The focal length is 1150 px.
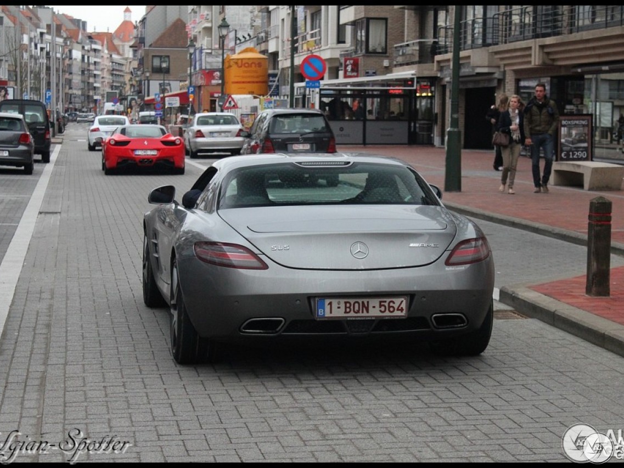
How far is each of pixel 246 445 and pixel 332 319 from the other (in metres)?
1.43

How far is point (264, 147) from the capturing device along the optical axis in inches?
1027

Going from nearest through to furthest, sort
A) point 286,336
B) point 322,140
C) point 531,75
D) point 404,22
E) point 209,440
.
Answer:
point 209,440 → point 286,336 → point 322,140 → point 531,75 → point 404,22

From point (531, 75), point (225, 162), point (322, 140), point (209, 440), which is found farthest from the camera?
point (531, 75)

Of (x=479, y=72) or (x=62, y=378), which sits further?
(x=479, y=72)

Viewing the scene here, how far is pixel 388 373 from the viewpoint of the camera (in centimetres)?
661

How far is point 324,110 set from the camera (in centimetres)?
4813

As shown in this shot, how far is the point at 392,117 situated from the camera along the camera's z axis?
49.7 meters

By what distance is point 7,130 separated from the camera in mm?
27920

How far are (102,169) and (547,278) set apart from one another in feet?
74.3

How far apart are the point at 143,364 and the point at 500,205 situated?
12.2 meters

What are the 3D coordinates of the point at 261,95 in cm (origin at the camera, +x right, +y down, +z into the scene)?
(-289, -792, 6594)

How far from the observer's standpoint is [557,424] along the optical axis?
544 centimetres

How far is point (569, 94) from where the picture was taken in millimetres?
36783

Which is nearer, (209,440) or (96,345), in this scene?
(209,440)

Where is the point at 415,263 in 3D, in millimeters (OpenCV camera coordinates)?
(574, 165, 6406)

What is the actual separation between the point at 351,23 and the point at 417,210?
5404 centimetres

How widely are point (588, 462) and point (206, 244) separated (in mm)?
2623

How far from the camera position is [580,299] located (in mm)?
8875

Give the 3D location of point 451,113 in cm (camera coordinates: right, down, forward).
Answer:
(257, -222, 2116)

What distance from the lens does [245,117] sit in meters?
57.2

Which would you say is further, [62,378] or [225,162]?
[225,162]

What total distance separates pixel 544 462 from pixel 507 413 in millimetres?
889
